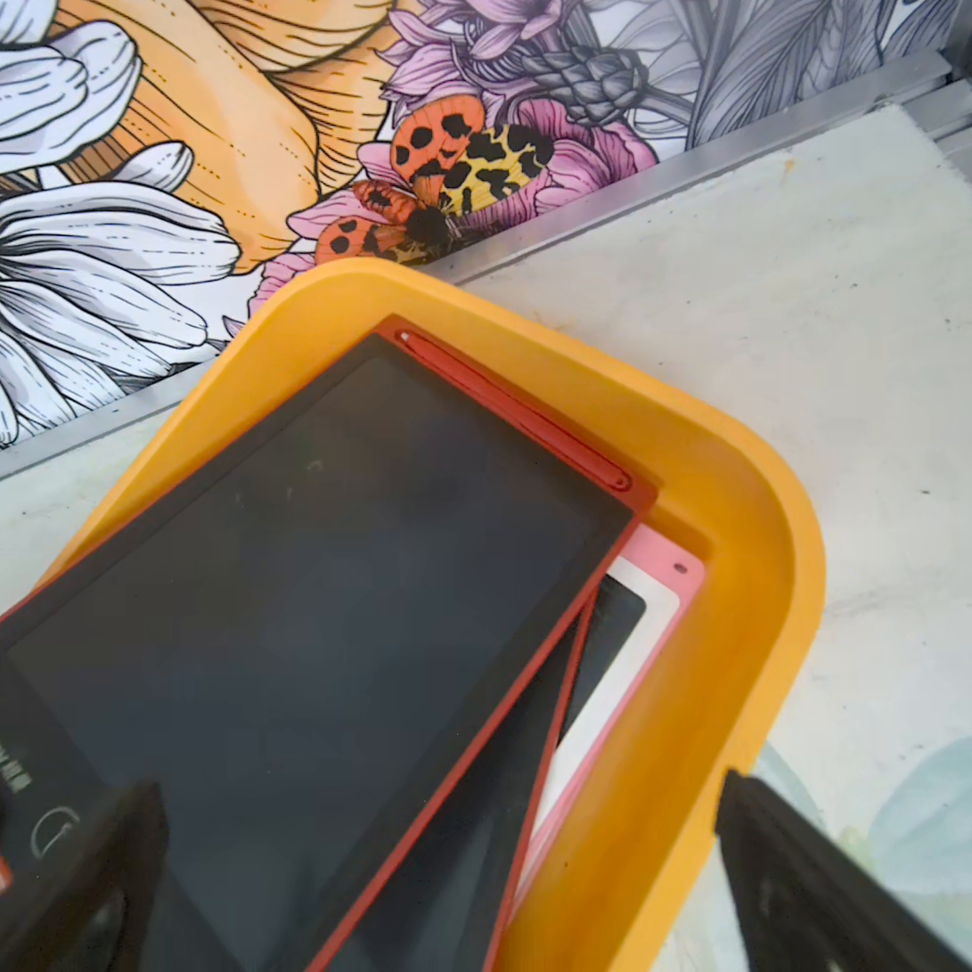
The distance separating the red-framed tablet @ (288, 650) from the fingertips is 12.1 centimeters.
